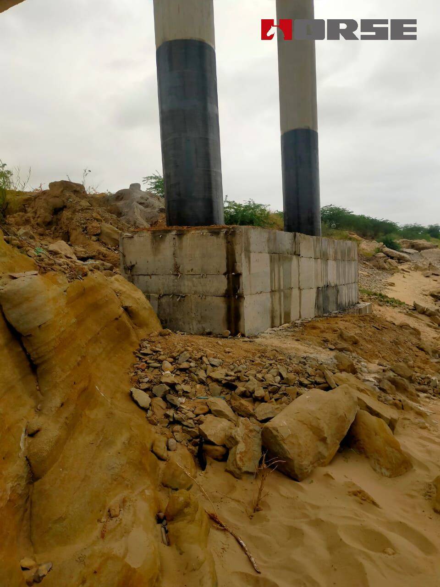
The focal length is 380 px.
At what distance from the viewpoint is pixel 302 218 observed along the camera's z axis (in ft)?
32.5

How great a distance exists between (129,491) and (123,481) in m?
0.08

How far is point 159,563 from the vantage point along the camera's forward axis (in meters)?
2.06

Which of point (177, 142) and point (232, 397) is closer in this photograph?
point (232, 397)

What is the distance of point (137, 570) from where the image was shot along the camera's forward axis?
6.33 ft

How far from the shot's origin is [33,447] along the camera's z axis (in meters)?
2.20

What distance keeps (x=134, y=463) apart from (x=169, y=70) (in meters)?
5.96

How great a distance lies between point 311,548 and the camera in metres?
2.35

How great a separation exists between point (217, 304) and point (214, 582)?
3794 millimetres

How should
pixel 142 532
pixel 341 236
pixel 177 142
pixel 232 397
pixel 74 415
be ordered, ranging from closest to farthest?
1. pixel 142 532
2. pixel 74 415
3. pixel 232 397
4. pixel 177 142
5. pixel 341 236

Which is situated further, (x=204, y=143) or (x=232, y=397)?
(x=204, y=143)

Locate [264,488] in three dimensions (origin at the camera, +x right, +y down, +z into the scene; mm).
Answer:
(328, 1443, 2852)

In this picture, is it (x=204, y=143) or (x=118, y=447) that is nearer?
(x=118, y=447)

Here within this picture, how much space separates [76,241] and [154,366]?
16.2 feet

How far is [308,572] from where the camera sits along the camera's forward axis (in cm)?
218

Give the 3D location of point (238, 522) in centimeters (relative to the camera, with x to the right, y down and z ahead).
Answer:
(12, 152, 255)

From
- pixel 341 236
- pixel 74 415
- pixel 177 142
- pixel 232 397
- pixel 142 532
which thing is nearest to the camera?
pixel 142 532

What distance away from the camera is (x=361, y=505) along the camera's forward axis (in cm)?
275

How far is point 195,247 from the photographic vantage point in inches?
224

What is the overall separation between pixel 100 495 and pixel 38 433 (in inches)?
20.4

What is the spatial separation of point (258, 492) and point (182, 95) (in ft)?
19.0

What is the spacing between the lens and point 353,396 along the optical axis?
363 cm

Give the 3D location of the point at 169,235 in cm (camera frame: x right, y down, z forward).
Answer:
(-77, -88, 590)
